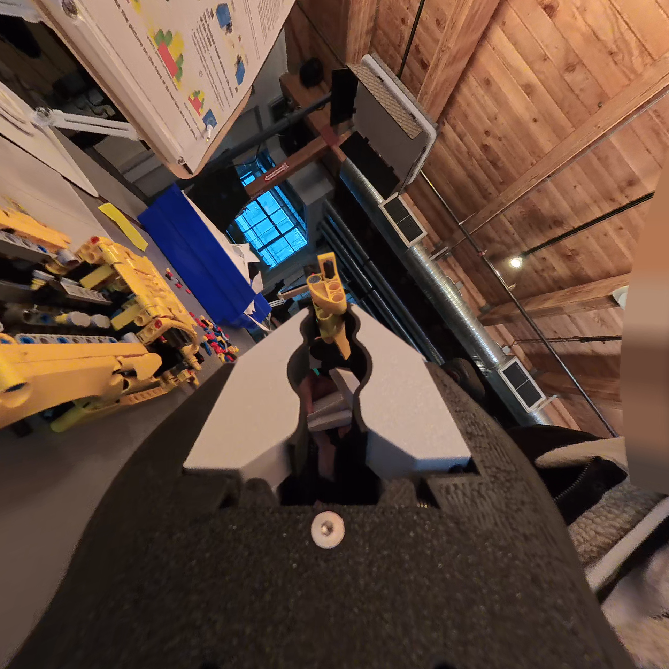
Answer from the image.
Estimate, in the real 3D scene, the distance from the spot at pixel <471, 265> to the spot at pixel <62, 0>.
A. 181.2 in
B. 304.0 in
A
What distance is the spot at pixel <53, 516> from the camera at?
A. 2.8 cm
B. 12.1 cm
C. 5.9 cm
B
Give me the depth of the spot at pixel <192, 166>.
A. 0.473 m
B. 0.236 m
A
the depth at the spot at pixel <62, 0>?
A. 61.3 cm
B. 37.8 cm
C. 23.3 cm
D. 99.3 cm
C
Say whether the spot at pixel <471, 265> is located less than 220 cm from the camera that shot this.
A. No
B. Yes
A
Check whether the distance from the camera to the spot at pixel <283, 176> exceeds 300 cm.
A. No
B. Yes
B
